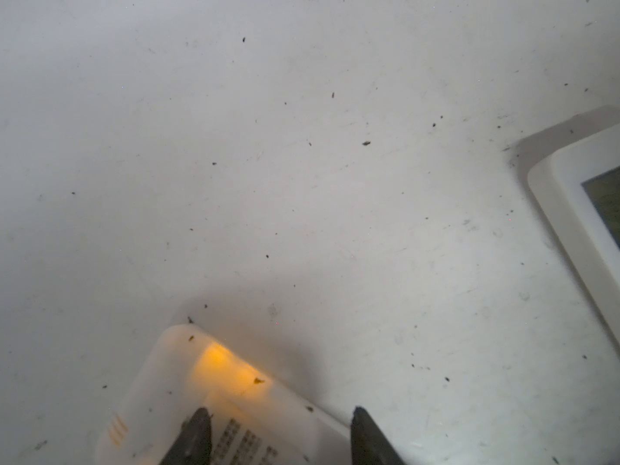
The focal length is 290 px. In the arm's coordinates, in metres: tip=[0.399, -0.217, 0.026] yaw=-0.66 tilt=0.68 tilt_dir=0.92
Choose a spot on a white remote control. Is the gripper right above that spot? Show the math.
White remote control: pixel (616, 187)
Where the gripper would land: (277, 418)
Offset right in the image ≈ 0.129 m
Offset up in the image ≈ 0.076 m
Image right, in the arm's axes = (cos(yaw), sin(yaw)) = (cos(-0.66), sin(-0.66)) = (0.790, -0.613)
Image up, in the arm's axes = (-sin(yaw), cos(yaw)) = (0.613, 0.790)
Move = offset right * image right + offset up * image up = 0.129 * (0.790, -0.613) + 0.076 * (0.613, 0.790) = (0.148, -0.019) m
New position = tip + move = (0.399, -0.217) + (0.148, -0.019) = (0.547, -0.236) m
Length of the move = sqrt(0.148^2 + (-0.019)^2) = 0.149 m
Lined up (within 0.02 m)? 0.149 >= 0.02, so no
